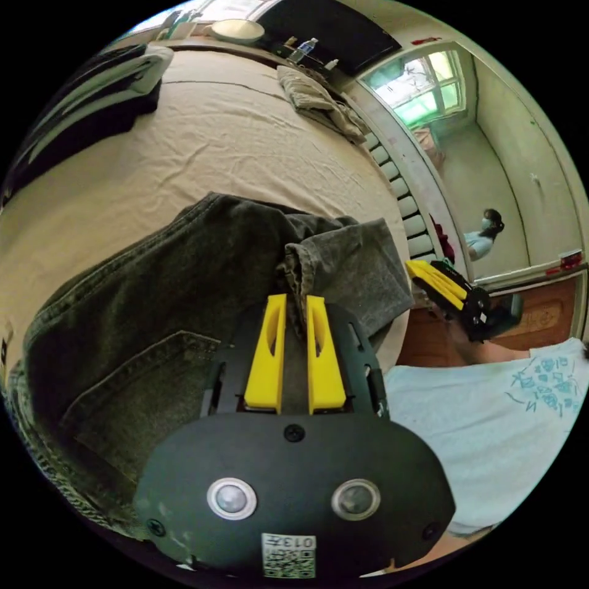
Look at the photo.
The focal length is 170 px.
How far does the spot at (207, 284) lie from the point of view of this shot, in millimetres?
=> approximately 169 mm
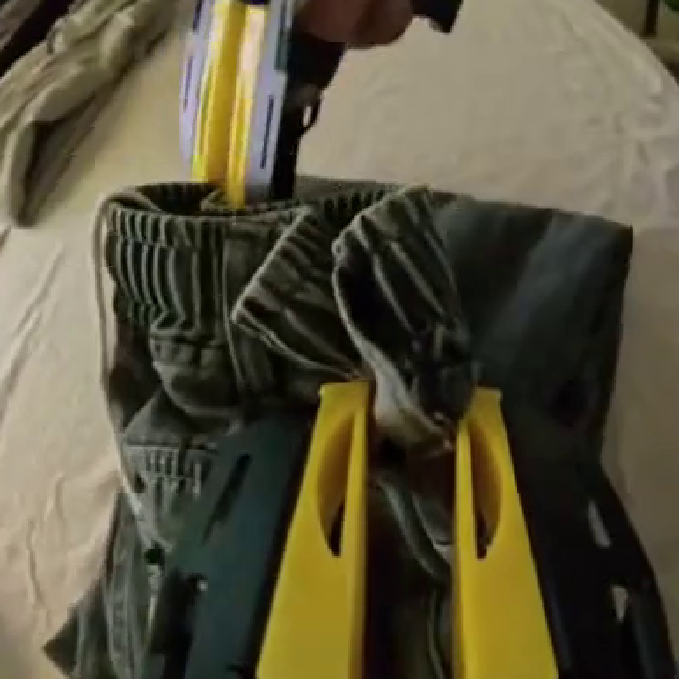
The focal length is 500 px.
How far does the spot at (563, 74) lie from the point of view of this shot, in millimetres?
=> approximately 367 mm
